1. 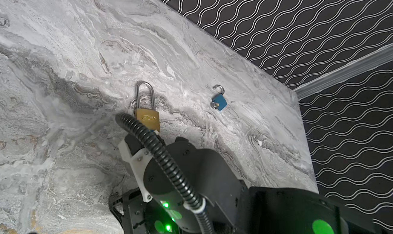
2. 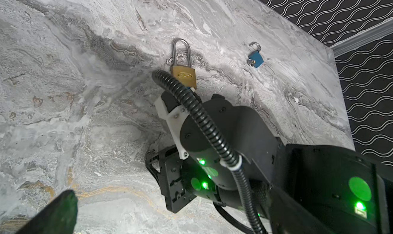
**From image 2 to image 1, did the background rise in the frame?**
No.

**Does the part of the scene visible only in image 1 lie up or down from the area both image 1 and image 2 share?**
Up.

